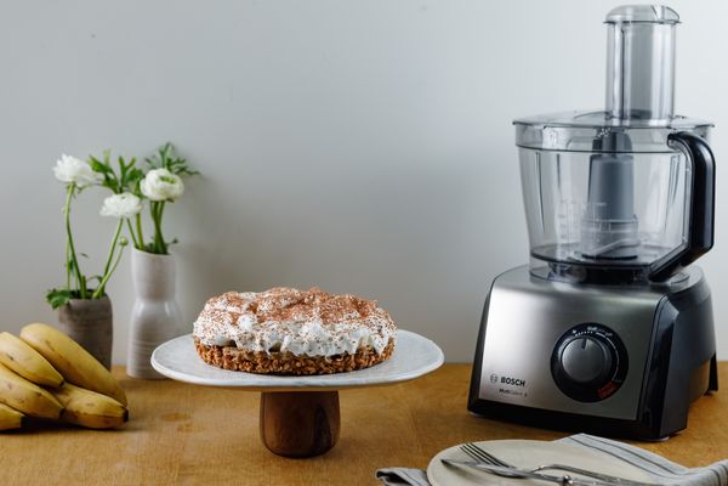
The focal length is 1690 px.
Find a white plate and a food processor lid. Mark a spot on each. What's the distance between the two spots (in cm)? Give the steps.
White plate: at (382, 373), depth ~ 162.1 cm
Food processor lid: at (601, 130), depth ~ 174.8 cm
Gap in the image plane ~ 33.1 cm
Depth gap = 174.8 - 162.1 = 12.7 cm
Straight-line distance = sqrt(gap in the image plane**2 + depth gap**2) = sqrt(33.1**2 + 12.7**2) = 35.5 cm
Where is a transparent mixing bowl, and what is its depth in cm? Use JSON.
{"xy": [615, 197], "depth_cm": 177.0}
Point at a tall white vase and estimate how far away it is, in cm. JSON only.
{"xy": [152, 311], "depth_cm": 192.6}
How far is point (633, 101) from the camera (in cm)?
178.1
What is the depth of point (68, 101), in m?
1.961
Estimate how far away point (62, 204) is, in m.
1.981
